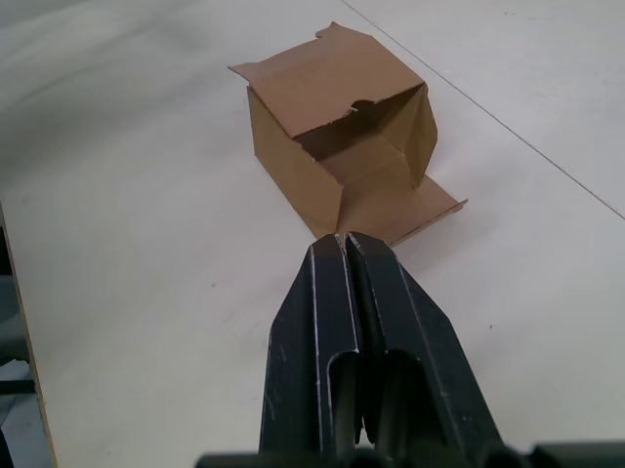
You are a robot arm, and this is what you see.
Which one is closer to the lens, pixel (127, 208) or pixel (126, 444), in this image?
pixel (126, 444)
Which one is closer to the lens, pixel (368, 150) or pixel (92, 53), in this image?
pixel (368, 150)
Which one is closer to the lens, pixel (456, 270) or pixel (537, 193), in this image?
pixel (456, 270)
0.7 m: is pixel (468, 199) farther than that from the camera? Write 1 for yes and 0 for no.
0
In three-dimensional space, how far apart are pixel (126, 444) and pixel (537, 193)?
0.311 m
